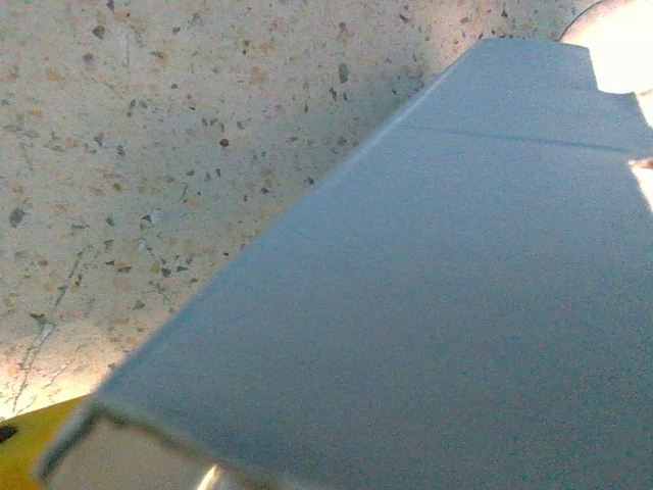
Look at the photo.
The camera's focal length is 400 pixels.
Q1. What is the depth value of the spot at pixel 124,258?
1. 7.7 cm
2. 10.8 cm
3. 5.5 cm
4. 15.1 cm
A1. 2. 10.8 cm

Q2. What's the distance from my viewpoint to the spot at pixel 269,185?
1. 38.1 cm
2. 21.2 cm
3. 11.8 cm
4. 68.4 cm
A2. 3. 11.8 cm

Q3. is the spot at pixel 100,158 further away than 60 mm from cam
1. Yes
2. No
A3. 1. Yes

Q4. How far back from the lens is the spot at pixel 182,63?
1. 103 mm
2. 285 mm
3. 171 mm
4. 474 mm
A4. 1. 103 mm

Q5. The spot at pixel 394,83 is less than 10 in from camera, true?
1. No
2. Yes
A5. 2. Yes

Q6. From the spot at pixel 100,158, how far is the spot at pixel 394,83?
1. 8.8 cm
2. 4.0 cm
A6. 1. 8.8 cm

